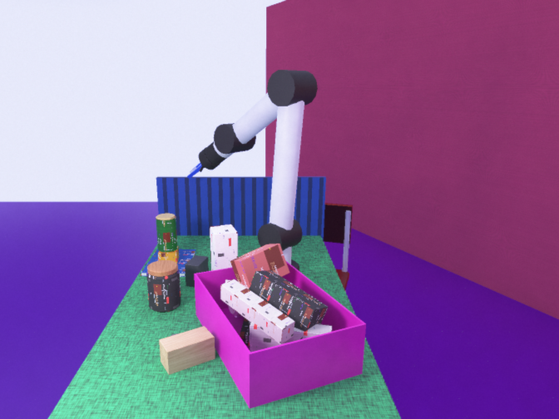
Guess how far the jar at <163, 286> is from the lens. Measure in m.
1.114 meters
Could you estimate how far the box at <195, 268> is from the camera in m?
1.269 meters
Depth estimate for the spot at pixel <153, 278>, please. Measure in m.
1.110 meters
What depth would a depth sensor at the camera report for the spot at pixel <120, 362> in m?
0.930 meters
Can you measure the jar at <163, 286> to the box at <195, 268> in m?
0.168 meters
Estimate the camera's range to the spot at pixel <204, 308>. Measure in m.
1.045 meters
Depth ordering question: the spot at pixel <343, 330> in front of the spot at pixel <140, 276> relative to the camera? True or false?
True
